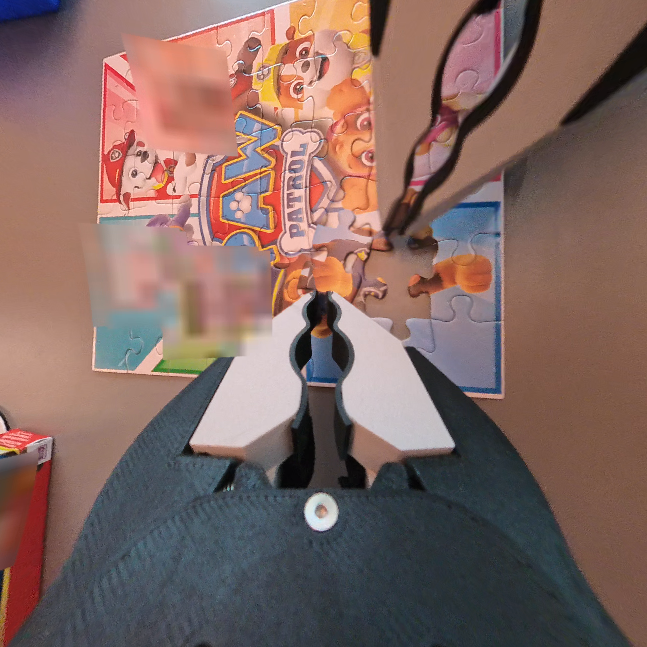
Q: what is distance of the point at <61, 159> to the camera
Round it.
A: Approx. 21 cm
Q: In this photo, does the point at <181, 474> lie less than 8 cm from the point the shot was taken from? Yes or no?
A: Yes
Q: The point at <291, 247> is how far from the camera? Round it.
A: Approx. 16 cm
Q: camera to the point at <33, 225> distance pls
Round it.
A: Approx. 22 cm
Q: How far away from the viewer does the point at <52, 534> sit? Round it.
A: Approx. 20 cm
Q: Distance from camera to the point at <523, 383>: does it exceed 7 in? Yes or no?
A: No
